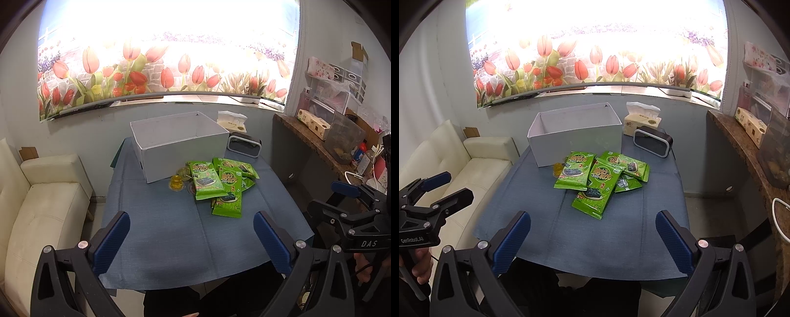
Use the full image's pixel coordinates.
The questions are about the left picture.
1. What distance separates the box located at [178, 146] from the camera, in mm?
408 millimetres
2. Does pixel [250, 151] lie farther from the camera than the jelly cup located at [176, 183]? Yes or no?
yes
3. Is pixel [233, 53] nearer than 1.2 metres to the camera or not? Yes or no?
yes
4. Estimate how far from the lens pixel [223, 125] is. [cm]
61.2 centimetres
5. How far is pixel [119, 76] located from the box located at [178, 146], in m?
0.455 metres
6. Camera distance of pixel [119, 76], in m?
0.507 metres
